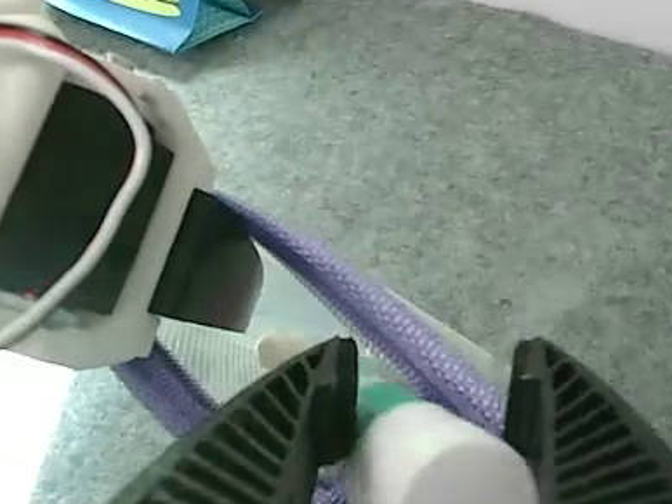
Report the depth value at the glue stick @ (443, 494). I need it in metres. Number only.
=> 0.101
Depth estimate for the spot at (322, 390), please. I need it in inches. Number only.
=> 4.6
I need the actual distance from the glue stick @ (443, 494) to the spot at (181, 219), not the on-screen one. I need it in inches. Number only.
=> 4.1
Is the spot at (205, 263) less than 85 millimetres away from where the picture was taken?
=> no
